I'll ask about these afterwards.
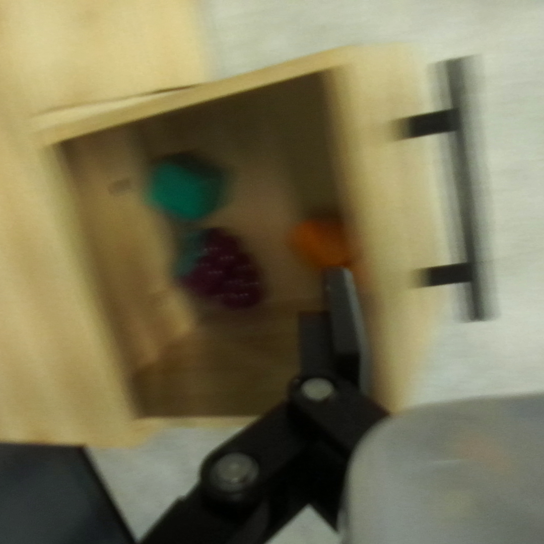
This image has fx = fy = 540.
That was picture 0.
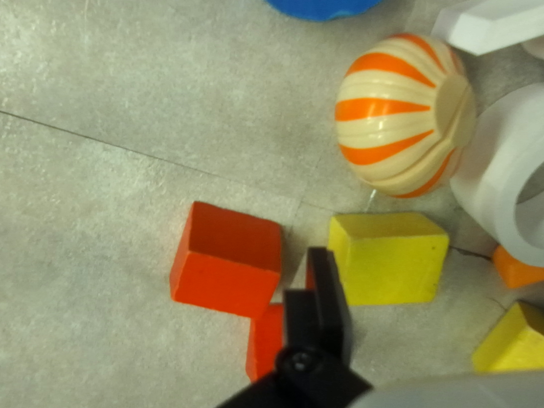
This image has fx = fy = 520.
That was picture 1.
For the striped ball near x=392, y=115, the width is 4.8 cm.
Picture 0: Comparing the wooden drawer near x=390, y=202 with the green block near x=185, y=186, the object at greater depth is the green block.
